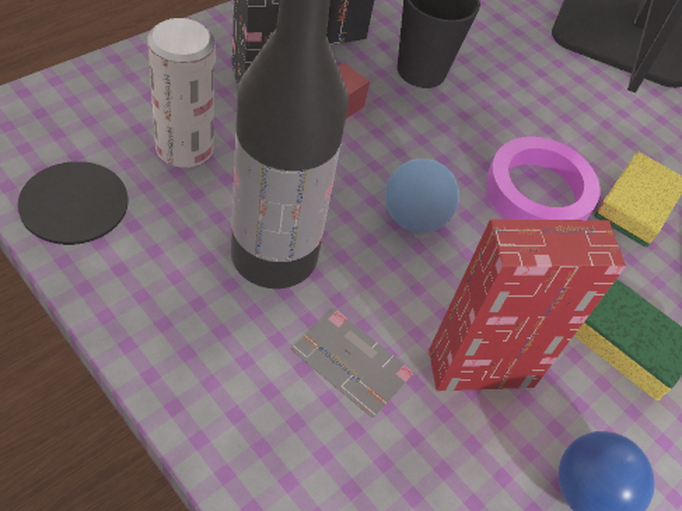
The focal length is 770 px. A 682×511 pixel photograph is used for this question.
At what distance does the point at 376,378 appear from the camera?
0.619 meters

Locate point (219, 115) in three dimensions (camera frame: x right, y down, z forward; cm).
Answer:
(-12.0, -13.8, 76.4)

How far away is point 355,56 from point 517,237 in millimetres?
419

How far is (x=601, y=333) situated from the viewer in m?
0.642

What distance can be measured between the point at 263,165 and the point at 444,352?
0.657ft

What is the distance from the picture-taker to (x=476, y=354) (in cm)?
57.4

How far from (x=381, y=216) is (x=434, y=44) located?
193 millimetres

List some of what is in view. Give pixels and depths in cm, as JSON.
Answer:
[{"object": "sponge", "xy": [642, 199], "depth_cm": 74.1}, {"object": "ball", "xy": [422, 195], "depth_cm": 66.2}, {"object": "card", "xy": [353, 361], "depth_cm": 62.5}]

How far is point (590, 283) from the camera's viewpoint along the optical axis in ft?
1.658

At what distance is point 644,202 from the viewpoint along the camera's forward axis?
739 mm

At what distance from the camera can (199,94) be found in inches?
25.49

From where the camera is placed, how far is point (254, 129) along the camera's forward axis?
51.5 centimetres

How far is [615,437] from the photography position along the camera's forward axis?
55.1 centimetres

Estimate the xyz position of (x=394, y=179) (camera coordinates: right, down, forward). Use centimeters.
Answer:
(4.7, -6.7, 67.9)

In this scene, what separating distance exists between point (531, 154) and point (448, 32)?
0.147 m
